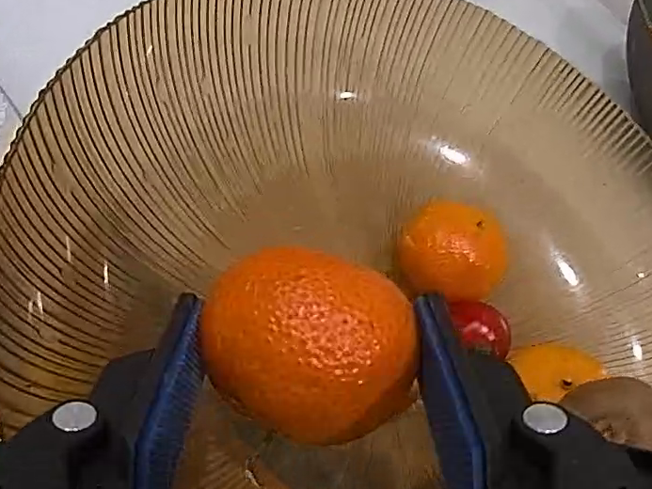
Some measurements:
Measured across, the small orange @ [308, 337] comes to forty millimetres.
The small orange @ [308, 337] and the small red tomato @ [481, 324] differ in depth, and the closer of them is the small orange.
